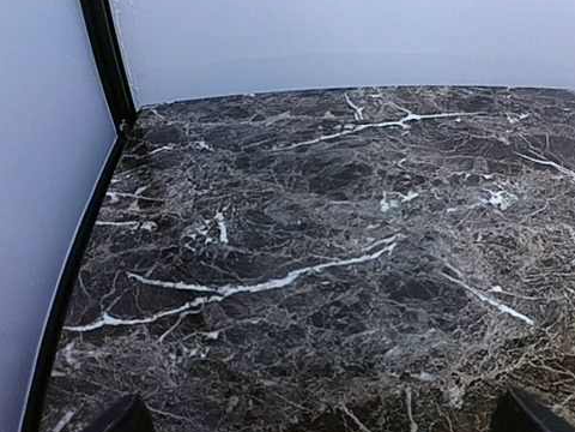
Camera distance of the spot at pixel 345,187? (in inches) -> 15.4
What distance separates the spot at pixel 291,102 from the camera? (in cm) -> 51.5
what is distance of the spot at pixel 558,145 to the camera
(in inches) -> 16.8
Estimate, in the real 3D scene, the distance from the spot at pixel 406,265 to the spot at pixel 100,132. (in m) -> 0.416
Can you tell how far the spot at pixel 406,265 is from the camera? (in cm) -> 31.9
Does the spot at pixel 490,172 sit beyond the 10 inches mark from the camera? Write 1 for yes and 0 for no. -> 1
